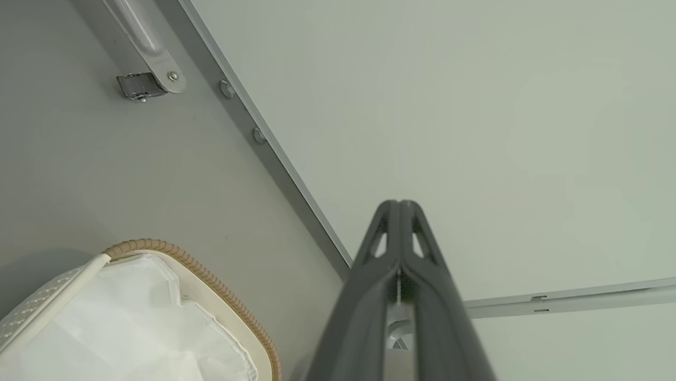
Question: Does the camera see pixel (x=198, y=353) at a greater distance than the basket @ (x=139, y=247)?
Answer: yes

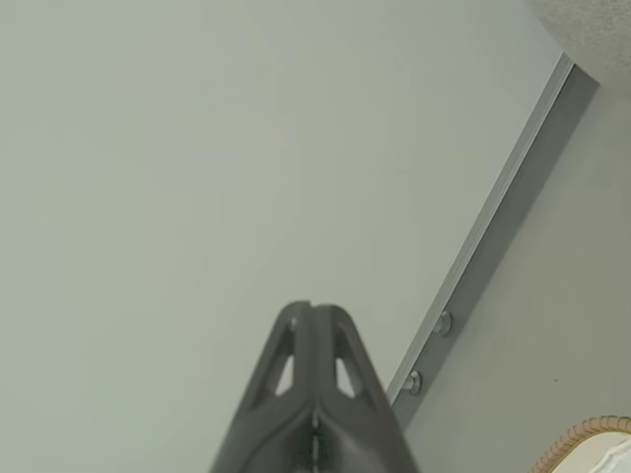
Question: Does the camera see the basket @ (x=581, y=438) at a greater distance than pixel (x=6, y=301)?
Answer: no

